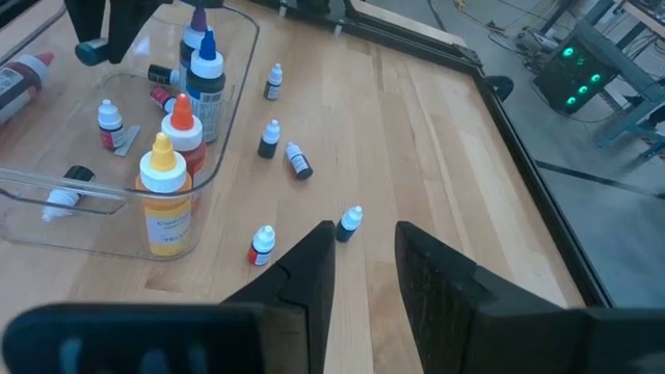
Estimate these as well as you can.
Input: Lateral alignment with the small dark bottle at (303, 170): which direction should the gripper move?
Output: left
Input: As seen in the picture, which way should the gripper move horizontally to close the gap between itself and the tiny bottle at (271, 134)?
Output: left
